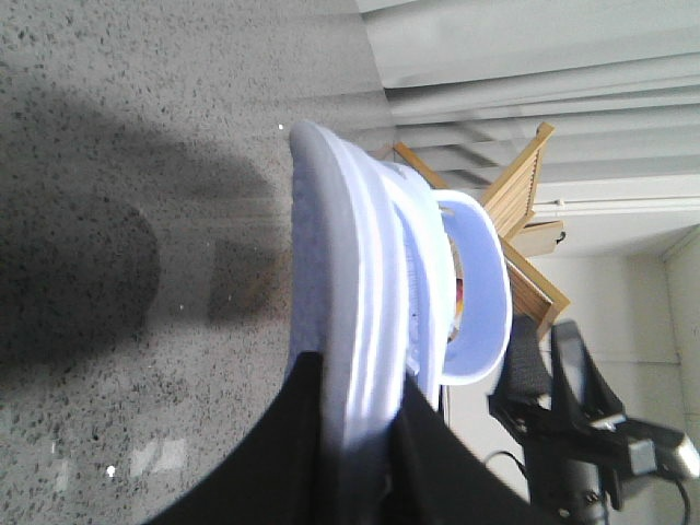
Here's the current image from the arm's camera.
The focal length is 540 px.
<question>As seen in the photo, which lies farther from the camera: pixel (300, 162) or pixel (231, 141)?</question>
<answer>pixel (231, 141)</answer>
<question>Need depth of pixel (531, 133) from the camera. Answer in centimetres.</question>
<answer>115.7</answer>
<question>camera to pixel (53, 39) distance pls
Answer in centimetres.</question>
<answer>20.2</answer>
<question>Estimate depth: pixel (242, 162). Answer in centimetres.</question>
<answer>35.9</answer>
<question>Which is farther from the spot the photo was taken from, pixel (206, 238) or pixel (393, 372)?</question>
<answer>pixel (206, 238)</answer>
